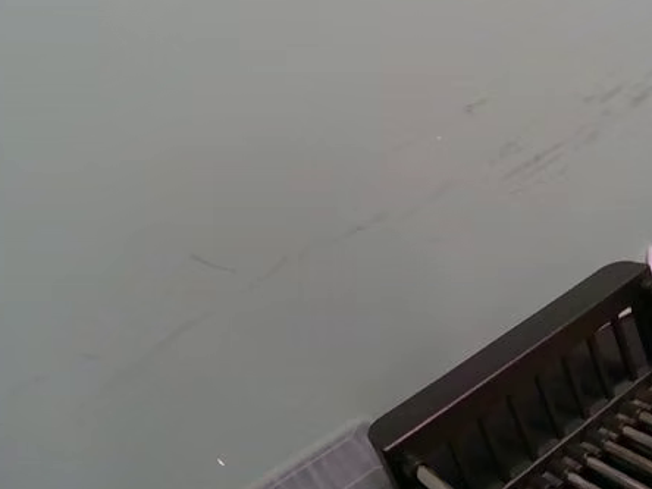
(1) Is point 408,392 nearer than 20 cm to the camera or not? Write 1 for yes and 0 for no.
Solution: 0
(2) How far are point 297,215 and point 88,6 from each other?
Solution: Approximately 17.4 cm
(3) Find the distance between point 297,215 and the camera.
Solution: Approximately 40.1 cm
